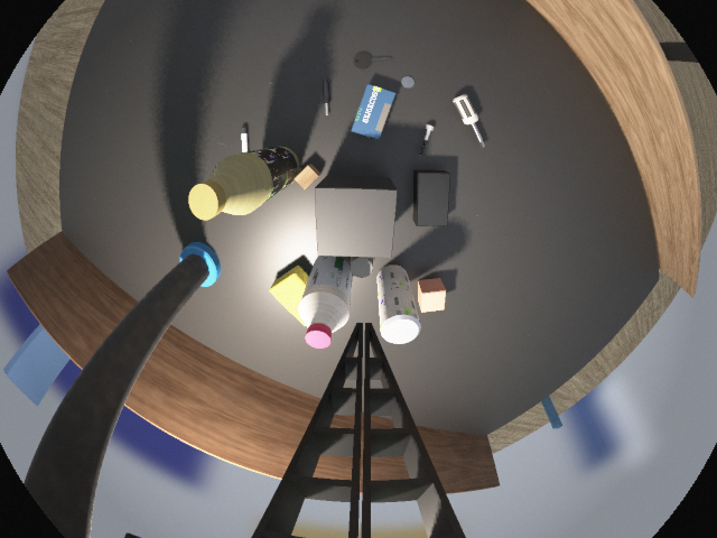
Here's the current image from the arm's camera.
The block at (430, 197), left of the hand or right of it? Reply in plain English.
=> The block at (430, 197)? right.
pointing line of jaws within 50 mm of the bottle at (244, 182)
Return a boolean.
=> False
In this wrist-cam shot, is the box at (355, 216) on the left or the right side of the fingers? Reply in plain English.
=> Pretty sure it's left.
